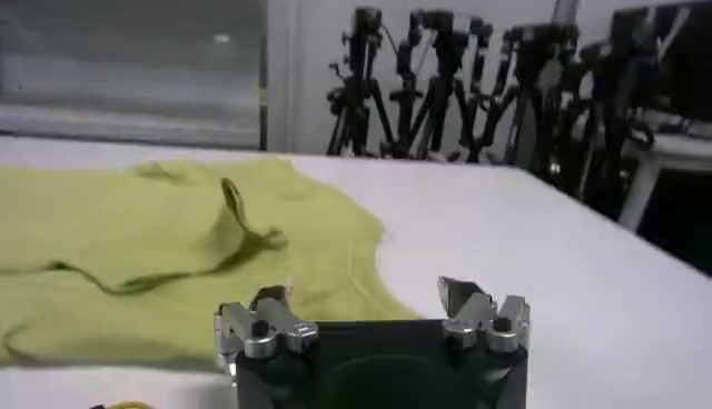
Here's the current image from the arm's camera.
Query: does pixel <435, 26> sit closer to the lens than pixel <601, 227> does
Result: nope
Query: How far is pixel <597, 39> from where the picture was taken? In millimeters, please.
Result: 1532 mm
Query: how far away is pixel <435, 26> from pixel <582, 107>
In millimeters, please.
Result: 574 mm
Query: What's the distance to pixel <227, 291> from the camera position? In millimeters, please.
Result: 244 mm
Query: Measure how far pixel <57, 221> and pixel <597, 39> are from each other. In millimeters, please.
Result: 1899 mm
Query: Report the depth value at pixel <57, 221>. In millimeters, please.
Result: 310 mm
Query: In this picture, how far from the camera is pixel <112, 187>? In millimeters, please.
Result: 386 mm
